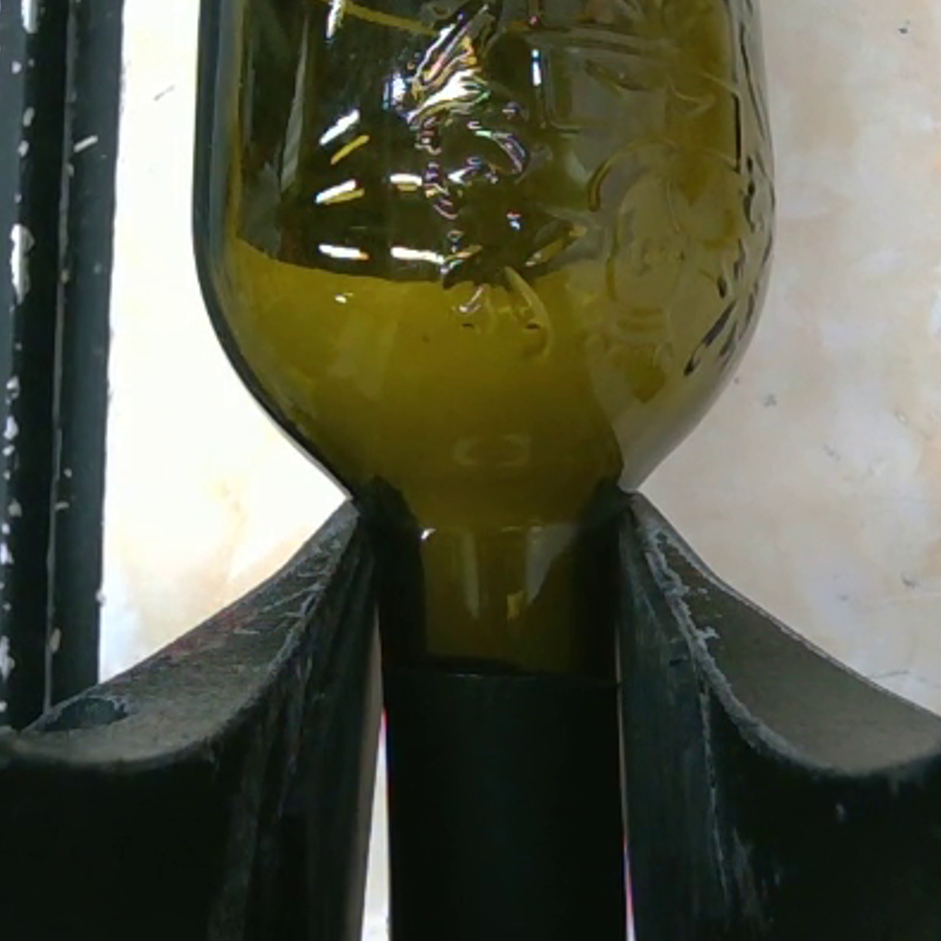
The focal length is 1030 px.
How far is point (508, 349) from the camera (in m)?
0.113
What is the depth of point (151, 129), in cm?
24.8
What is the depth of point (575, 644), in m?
0.124
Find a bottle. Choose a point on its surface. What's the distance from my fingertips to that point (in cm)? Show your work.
Where the fingertips would meet: at (504, 518), depth ≈ 14.9 cm
Bottle: at (484, 177), depth ≈ 11.1 cm
Forward = object depth - fingertip depth = 11.1 - 14.9 = -3.8 cm
Right of the fingertips ≈ -0.1 cm
Down from the fingertips ≈ -4.2 cm
Straight-line distance = √(forward² + right² + down²) = √((-3.8)² + (-0.1)² + (-4.2)²) = 5.7 cm
